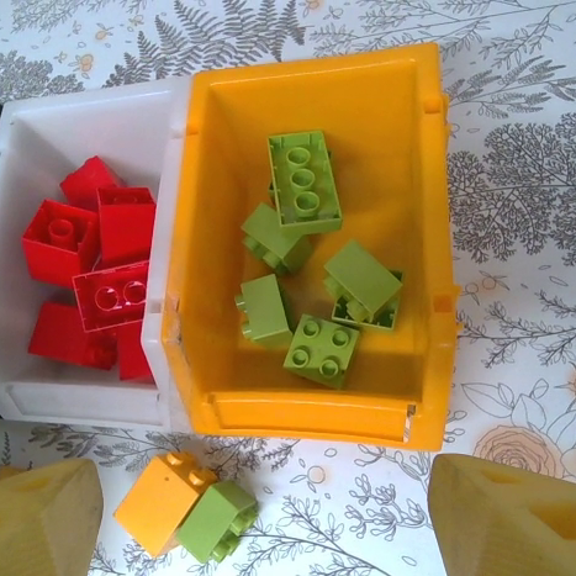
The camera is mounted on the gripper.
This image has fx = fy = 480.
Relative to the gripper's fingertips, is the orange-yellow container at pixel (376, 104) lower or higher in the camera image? The orange-yellow container at pixel (376, 104) is higher in the camera image.
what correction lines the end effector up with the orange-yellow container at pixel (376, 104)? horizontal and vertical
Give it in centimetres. Shift it 5.8 cm to the right and 5.7 cm up.
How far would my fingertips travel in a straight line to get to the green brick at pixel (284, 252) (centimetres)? Close to 17.2 cm.
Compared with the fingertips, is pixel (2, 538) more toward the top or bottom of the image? Pixel (2, 538) is nearer the bottom of the image than the fingertips.
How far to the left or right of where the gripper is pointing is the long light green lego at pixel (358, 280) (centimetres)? I'd say 4.4 cm to the right.
